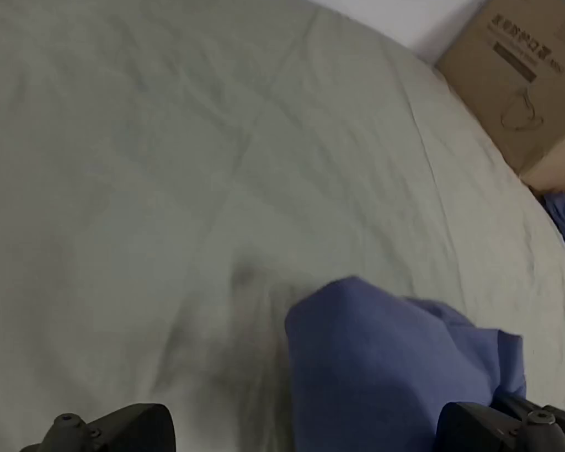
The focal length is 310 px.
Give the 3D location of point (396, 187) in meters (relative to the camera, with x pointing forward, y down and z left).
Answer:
(0.305, -0.041, -0.115)

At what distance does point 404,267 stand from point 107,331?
215 millimetres

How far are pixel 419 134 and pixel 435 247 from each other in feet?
0.748

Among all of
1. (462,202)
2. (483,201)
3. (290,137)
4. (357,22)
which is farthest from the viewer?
(357,22)

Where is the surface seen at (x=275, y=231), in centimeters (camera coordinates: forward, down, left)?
(20.9, 0.4, 0.5)

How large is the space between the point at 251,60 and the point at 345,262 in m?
0.281

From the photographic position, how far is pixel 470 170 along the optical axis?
44.7 cm

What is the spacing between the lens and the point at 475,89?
0.796m

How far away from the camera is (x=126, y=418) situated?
0.070m

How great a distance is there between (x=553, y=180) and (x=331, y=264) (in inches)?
31.71

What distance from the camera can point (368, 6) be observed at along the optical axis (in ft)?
2.746

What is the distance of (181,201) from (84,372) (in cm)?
11.7

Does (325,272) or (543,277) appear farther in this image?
(543,277)

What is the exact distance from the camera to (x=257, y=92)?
310mm

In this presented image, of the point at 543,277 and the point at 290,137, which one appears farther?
the point at 543,277

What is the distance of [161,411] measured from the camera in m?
0.087

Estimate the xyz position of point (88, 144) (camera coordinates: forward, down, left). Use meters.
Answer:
(0.192, -0.060, 0.137)

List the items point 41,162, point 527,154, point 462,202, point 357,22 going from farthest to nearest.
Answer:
1. point 357,22
2. point 527,154
3. point 462,202
4. point 41,162

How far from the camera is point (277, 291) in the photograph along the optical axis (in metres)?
0.182

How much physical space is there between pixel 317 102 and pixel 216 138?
159 millimetres

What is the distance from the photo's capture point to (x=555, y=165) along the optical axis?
1.901 feet

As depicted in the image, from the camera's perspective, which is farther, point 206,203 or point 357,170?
point 357,170

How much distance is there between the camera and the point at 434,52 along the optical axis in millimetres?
959
